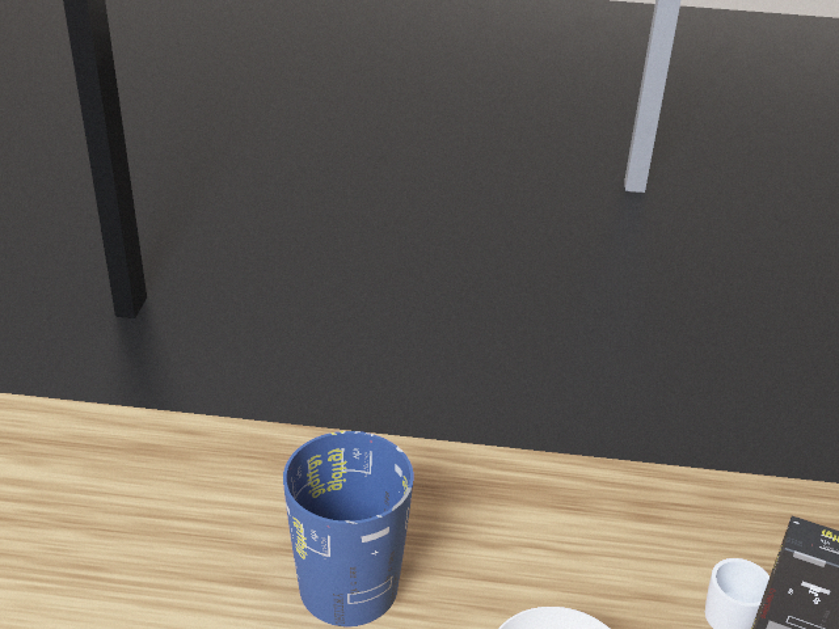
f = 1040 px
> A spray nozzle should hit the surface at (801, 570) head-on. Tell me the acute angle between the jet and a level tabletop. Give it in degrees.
0
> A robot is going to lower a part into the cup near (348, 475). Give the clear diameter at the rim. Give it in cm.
9.3
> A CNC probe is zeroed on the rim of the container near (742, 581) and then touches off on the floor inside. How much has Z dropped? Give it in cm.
3.5
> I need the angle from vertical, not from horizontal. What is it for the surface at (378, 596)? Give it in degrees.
5
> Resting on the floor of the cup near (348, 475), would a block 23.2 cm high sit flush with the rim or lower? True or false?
False.
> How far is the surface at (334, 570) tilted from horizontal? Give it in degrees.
86
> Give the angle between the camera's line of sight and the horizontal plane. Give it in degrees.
36
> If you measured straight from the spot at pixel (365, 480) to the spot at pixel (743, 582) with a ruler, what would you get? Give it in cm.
32.0
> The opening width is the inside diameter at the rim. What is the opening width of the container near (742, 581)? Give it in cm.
4.1
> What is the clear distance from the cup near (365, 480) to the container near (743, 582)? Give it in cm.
24.5
